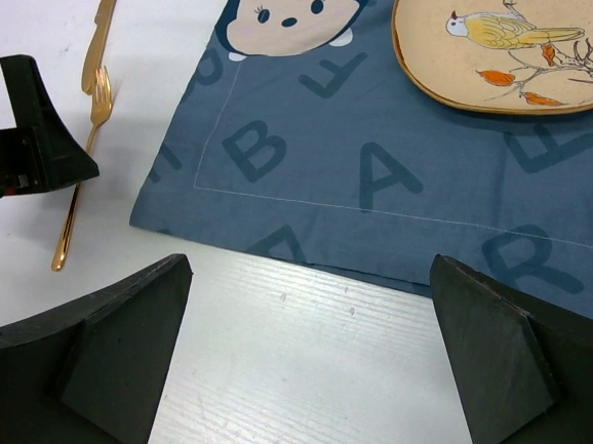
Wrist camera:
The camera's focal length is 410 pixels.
**Which image half, left or right, should the arm drop a lid in so it shares a side with the gold fork at (102, 97)?
a. left
b. right**
a

**Swinging the camera right or left would put the bird-painted plate at (510, 38) closer to the centre of view. Which is it?
a. left
b. right**
b

**Would cropping away the left half of this picture keep the gold fork at (102, 97) in view?
a. no
b. yes**
a

